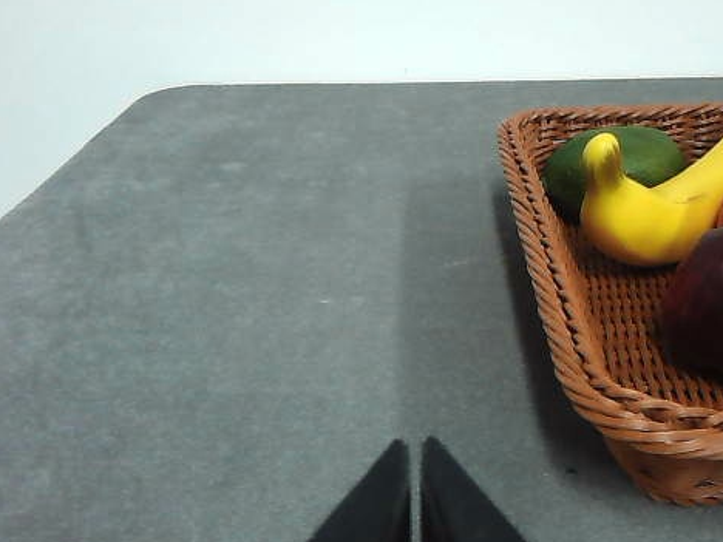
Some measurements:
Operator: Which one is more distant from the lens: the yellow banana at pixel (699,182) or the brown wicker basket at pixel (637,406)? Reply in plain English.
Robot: The yellow banana is more distant.
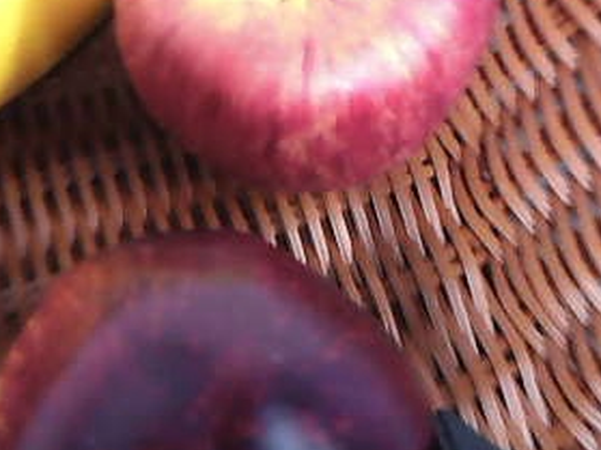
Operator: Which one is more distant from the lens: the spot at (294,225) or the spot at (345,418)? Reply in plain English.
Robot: The spot at (294,225) is more distant.
